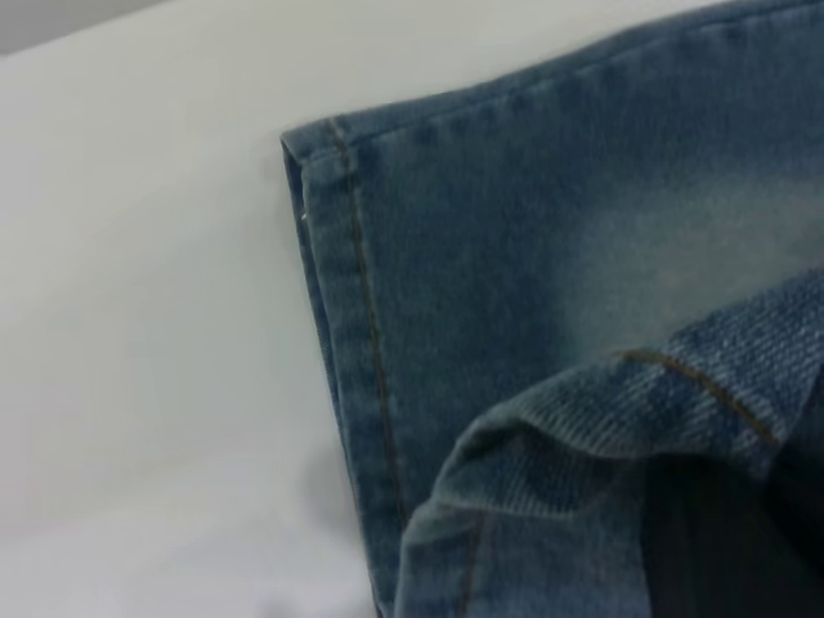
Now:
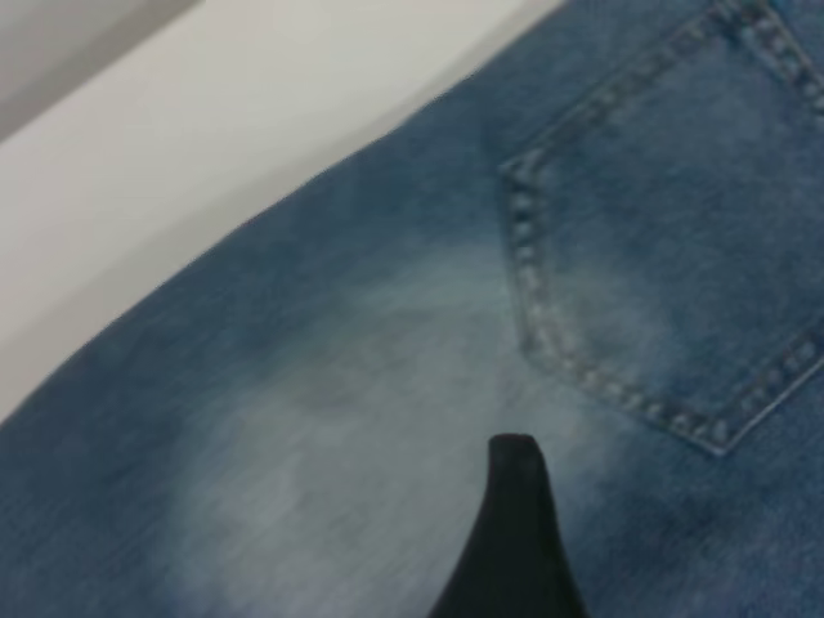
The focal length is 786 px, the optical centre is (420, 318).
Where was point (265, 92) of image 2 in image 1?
out of view
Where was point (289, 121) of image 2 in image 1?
out of view
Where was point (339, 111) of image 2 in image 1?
out of view
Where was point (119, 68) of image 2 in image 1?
out of view
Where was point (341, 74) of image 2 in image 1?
out of view
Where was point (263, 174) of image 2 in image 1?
out of view
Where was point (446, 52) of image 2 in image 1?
out of view
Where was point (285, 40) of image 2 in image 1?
out of view
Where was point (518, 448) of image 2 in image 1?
on the gripper
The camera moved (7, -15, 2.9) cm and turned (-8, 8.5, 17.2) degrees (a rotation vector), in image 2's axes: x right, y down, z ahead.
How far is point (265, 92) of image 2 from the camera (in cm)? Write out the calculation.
Match in image 1: out of view, so can't triangulate
Depth ≈ 27.8 cm
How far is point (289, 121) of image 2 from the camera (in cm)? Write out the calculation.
Match in image 1: out of view, so can't triangulate
Depth ≈ 27.7 cm
